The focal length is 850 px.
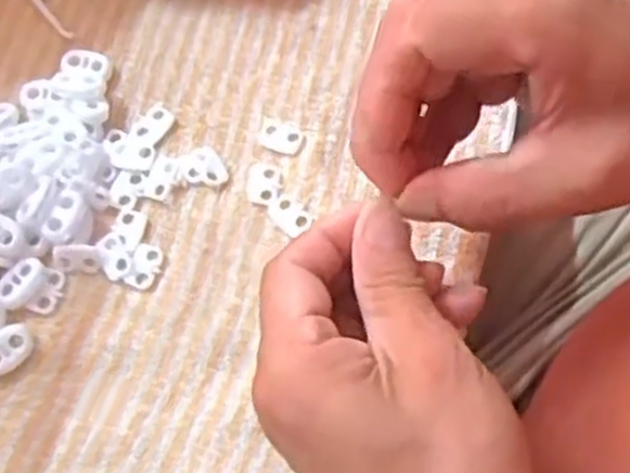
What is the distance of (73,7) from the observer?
38.9 centimetres

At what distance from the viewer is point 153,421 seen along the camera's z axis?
1.073 feet

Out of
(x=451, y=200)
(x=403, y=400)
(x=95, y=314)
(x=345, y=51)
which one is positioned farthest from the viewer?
(x=345, y=51)

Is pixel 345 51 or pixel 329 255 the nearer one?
pixel 329 255

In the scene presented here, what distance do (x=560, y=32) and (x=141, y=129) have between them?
0.637ft

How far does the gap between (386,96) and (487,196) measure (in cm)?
4.4

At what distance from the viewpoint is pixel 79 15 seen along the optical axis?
1.276 feet

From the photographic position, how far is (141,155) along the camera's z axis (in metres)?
0.360

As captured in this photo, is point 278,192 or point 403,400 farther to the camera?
point 278,192

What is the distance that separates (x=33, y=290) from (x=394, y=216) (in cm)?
15.3

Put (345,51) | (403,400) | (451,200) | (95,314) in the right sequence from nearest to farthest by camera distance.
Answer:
(403,400) < (451,200) < (95,314) < (345,51)

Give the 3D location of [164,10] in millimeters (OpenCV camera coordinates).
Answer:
(-69, -103, 387)

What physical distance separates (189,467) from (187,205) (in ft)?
0.348

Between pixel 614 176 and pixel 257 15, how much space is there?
0.641 ft

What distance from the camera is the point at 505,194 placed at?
0.848 ft

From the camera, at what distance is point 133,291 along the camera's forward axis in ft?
1.128

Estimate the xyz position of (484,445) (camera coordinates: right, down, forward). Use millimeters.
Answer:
(48, 59, 238)

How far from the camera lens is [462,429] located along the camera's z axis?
0.238 metres

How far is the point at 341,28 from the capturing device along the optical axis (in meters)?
0.389

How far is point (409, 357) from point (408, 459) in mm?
31

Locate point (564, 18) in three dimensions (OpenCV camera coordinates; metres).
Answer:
(0.069, -0.060, 0.234)

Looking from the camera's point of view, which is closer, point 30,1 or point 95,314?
point 95,314

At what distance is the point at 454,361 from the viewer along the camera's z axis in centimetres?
24.9
